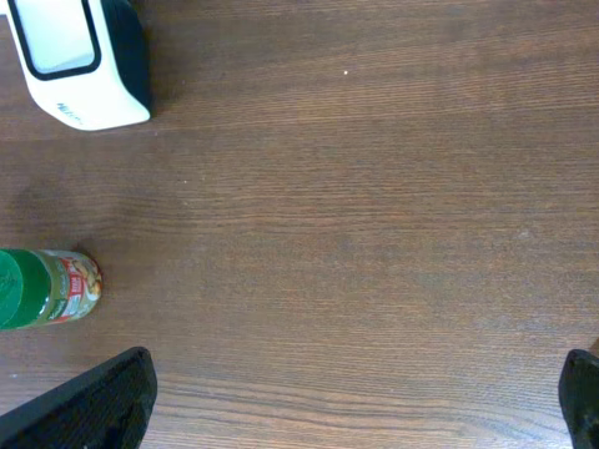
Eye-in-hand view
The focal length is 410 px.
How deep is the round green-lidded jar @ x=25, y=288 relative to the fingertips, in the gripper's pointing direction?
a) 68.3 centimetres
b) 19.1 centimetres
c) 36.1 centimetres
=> b
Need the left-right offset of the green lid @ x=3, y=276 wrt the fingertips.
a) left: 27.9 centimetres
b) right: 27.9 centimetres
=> a
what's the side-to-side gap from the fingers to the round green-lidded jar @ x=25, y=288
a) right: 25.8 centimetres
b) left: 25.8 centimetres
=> b
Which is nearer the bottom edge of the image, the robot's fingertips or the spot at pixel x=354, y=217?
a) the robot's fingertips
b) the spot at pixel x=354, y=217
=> a
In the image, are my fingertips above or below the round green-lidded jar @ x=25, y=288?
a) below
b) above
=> a
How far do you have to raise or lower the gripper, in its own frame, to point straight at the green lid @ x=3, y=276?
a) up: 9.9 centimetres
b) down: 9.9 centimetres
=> b
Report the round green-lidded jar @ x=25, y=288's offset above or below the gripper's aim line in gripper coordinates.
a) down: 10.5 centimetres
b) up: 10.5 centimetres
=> a
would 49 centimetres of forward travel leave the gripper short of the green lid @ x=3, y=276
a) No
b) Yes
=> a
